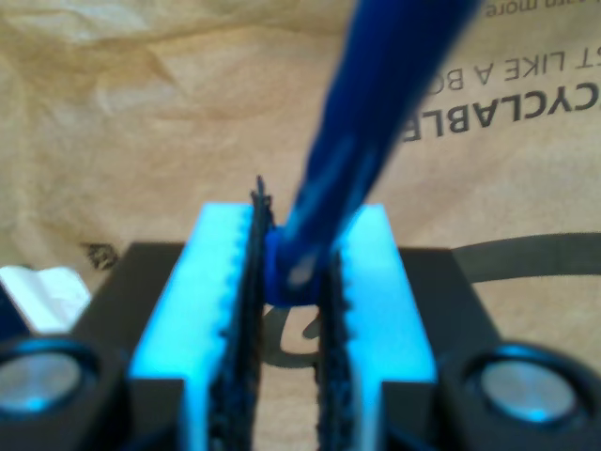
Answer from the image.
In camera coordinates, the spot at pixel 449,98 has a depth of 217 millimeters.
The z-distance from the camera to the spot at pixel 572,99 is 211 millimeters.
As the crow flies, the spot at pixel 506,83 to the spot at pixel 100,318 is 179 millimeters.
